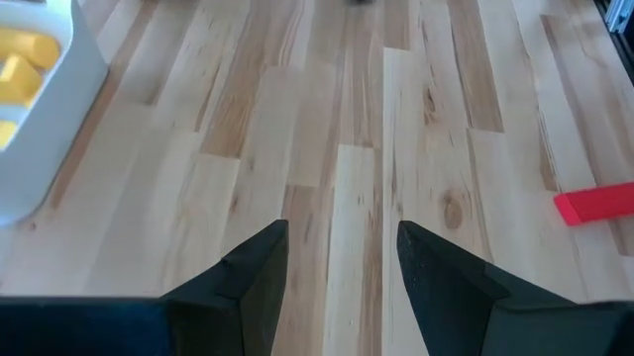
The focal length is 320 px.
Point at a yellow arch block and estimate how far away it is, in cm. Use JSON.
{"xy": [32, 44], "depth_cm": 29.4}
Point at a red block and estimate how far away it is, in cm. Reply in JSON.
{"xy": [601, 203], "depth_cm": 29.7}
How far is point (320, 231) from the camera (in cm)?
27.2
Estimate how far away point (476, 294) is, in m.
0.065
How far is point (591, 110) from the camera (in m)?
0.371
